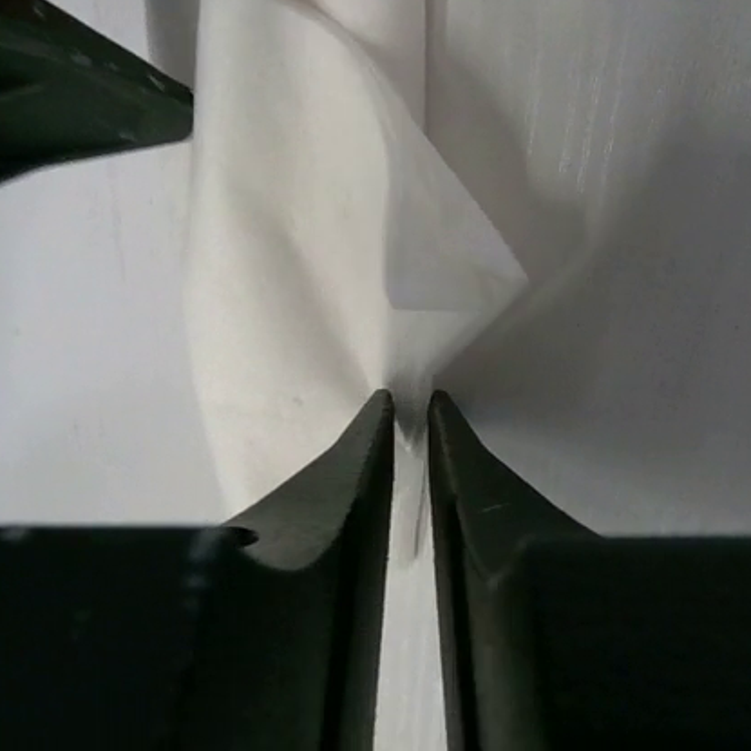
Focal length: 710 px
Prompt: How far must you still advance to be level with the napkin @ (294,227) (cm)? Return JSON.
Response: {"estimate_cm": 3.3}

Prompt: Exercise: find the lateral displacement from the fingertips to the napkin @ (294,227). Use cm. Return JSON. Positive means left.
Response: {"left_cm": 2.6}

